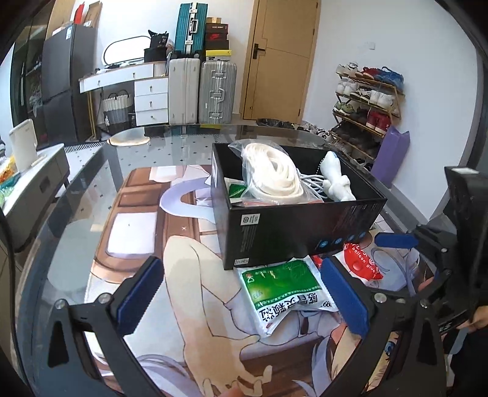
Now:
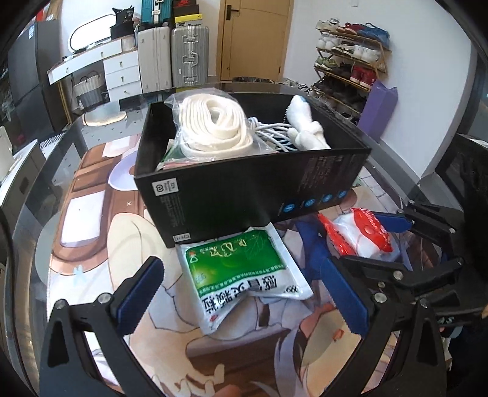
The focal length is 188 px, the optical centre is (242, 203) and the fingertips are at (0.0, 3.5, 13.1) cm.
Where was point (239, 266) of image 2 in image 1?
[289, 286]
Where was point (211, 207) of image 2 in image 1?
[273, 239]
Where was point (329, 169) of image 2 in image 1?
[356, 215]
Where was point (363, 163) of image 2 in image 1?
[380, 210]
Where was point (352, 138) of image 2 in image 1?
[373, 189]
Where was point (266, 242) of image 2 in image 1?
[307, 269]
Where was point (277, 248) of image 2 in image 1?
[314, 274]
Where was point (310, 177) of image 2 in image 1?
[342, 221]
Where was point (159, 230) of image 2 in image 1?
[227, 253]
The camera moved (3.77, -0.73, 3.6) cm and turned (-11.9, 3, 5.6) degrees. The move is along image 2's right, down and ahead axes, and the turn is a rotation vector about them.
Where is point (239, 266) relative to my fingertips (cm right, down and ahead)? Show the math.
Same point in image 1: (289, 286)
Lens distortion: too large to triangulate
Depth by eye ≈ 11.8 cm
Right of the camera ≈ -0.2 cm
Down from the camera ≈ 4.2 cm
From the fingertips = (right, down, depth) − fingertips = (-0.2, 4.2, 11.8) − (0.0, 3.5, 13.1) = (-0.2, 0.7, -1.3) cm
Between the fingers? yes
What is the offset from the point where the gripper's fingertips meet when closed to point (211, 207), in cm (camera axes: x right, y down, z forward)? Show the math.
Same point in image 1: (273, 239)
Lens distortion: small
Corrected for the turn = (273, 239) rotated by (11.9, -3, -5.6) degrees = (264, 197)
Shift in x = 264 − 211 = 53 px
Pixels from centre = 264 − 242 = 22 px
Depth = (focal length × move right − pixels from centre × move ahead) / shift = (188 × 3.77 − 22 × 3.6) / 53 = (708.76 − 79.2) / 53 = 629.56 / 53 = 11.9 cm
Right of the camera = (x − centre x) × depth / focal length = (211 − 242) × 11.9 / 188 = -2.0 cm
Down from the camera = (y − centre y) × depth / focal length = (207 − 203) × 11.9 / 188 = 0.3 cm
From the fingertips = (right, down, depth) − fingertips = (-2.0, 0.3, 11.9) − (0.0, 3.5, 13.1) = (-2.0, -3.2, -1.2) cm
Between the fingers? no
